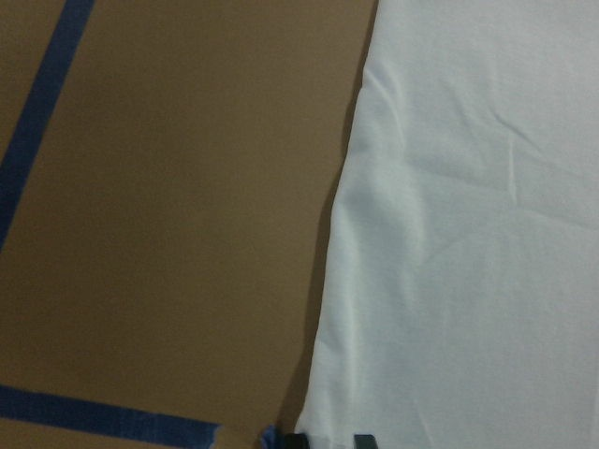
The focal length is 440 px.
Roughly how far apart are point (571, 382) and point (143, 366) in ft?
0.605

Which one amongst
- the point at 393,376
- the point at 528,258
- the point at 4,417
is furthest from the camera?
the point at 528,258

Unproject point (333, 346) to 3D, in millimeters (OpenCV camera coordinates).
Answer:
(14, 48, 176)

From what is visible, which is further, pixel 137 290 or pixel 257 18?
pixel 257 18

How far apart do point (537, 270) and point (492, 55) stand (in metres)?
0.108

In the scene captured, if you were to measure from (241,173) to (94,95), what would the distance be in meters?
0.065

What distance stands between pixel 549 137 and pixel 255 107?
0.480ft

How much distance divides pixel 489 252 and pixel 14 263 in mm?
193

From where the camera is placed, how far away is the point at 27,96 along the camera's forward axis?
168 mm

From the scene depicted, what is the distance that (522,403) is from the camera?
189 millimetres

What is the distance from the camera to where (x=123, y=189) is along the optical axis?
16.9 centimetres

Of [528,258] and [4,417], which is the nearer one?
[4,417]

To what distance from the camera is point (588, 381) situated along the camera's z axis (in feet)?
0.648

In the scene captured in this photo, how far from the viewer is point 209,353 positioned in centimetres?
16.6

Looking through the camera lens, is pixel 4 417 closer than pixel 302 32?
Yes

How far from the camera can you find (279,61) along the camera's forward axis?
19.2 centimetres

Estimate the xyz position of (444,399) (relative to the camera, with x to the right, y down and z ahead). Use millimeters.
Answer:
(60, 72, 182)

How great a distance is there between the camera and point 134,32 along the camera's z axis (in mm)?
180

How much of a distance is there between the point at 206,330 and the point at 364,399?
6.9 cm

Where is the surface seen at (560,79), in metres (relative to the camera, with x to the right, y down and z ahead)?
(0.133, -0.076, 0.222)

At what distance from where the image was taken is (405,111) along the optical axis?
20.1cm

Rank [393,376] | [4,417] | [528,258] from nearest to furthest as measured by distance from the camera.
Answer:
1. [4,417]
2. [393,376]
3. [528,258]

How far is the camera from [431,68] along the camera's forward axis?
208 millimetres
